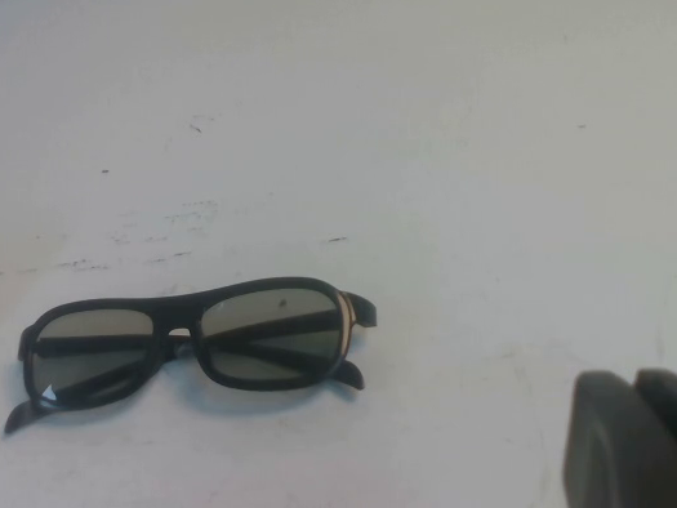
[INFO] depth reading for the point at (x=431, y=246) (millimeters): 368
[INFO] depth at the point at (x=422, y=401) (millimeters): 305
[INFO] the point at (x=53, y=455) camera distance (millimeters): 320
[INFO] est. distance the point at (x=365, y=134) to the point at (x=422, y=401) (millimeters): 192
